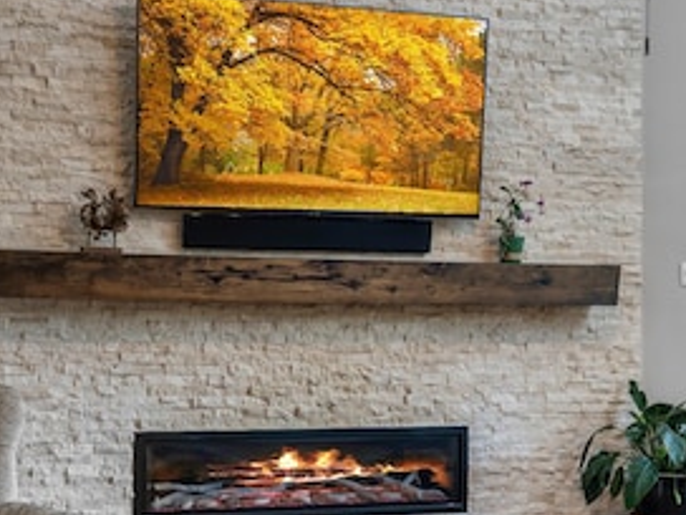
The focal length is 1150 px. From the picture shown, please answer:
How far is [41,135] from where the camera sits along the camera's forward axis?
4866 mm

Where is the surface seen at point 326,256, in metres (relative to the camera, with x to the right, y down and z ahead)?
(-0.08, 0.00, 5.20)

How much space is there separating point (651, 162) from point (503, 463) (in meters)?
1.65

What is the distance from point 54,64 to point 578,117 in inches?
97.7

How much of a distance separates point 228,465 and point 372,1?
2209 mm

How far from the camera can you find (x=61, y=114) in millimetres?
4898

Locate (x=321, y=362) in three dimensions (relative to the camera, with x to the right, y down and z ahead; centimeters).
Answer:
(-10, 48, 522)

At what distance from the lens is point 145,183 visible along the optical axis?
4.92 m

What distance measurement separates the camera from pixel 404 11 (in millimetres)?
5371

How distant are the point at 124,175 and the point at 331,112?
0.95m

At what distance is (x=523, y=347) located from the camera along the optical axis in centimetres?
551

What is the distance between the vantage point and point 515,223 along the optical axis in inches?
217

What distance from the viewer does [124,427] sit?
492cm

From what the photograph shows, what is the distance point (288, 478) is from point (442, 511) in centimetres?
76

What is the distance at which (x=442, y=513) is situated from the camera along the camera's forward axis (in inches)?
210

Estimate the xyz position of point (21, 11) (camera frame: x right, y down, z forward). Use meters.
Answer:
(-1.35, -1.03, 4.86)

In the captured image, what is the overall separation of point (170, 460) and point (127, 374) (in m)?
0.42

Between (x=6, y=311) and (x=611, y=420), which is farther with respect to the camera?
(x=611, y=420)

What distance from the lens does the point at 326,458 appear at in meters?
5.21
